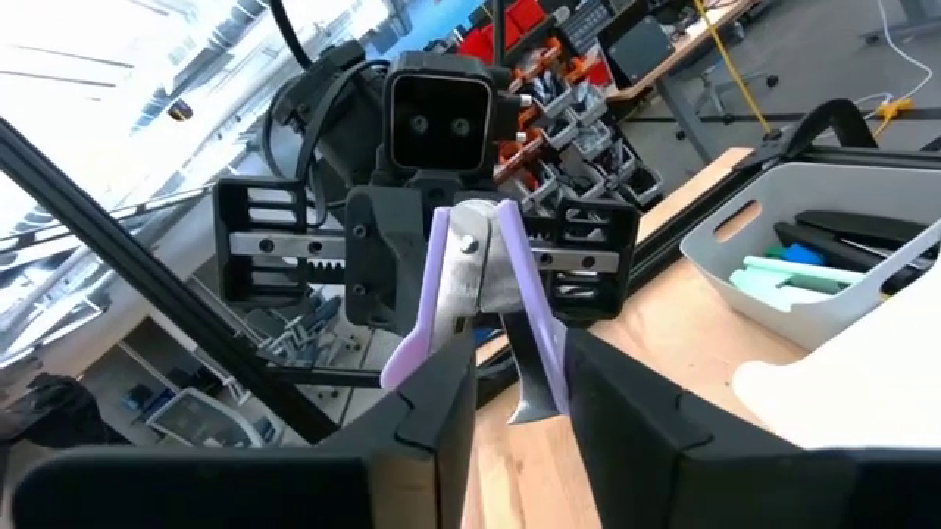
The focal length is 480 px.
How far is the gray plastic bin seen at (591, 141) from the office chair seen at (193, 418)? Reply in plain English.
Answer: Looks like 115.8 in.
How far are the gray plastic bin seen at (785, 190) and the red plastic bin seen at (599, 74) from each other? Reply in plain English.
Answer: That's roughly 73.4 in.
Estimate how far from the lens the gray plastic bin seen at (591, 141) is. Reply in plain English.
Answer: It's 84.6 in away.
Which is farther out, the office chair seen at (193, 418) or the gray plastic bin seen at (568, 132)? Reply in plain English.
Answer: The office chair is the more distant one.
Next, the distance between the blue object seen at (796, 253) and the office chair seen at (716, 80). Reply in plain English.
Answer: Best guess: 142.8 in.
